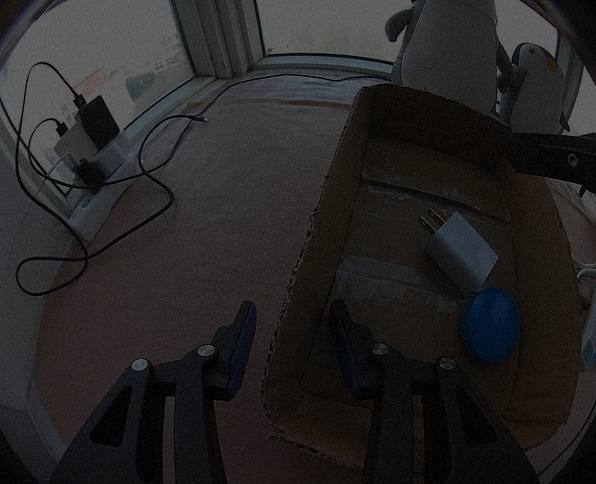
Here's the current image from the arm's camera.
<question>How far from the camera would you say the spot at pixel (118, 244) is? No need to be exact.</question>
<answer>18 cm.</answer>
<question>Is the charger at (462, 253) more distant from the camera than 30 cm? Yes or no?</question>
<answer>No.</answer>
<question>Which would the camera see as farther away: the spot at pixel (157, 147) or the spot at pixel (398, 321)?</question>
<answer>The spot at pixel (157, 147).</answer>
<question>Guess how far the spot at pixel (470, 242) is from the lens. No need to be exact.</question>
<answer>12 cm.</answer>
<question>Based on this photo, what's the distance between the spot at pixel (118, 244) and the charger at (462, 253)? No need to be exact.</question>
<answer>29 cm.</answer>
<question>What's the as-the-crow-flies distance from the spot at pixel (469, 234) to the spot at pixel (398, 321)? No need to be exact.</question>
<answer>8 cm.</answer>
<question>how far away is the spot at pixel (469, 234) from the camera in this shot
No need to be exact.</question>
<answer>12 cm.</answer>
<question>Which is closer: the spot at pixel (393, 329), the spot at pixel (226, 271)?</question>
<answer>The spot at pixel (393, 329).</answer>
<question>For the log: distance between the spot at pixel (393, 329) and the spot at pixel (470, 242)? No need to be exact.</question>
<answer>8 cm.</answer>
